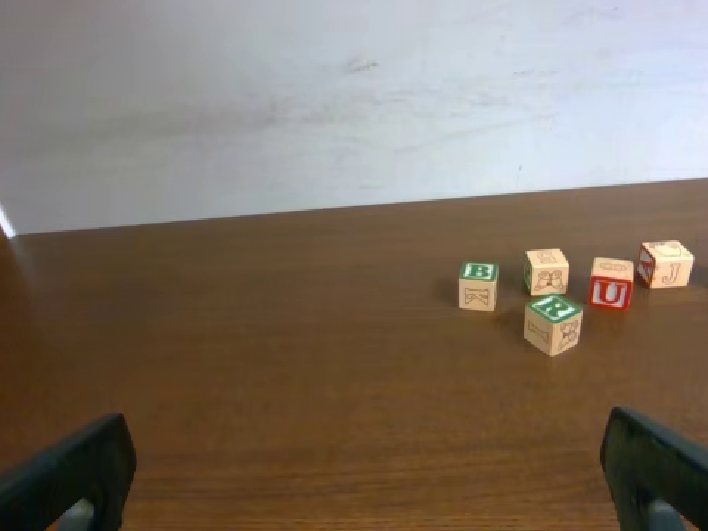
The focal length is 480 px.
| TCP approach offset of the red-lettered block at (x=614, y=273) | 0.27 m |
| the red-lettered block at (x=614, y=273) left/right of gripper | right |
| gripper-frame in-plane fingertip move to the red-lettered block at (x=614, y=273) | right: 0.19 m, down: 0.10 m |
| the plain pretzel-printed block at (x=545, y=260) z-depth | 0.41 m |
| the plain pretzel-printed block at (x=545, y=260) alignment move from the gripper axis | right: 0.15 m, down: 0.10 m |
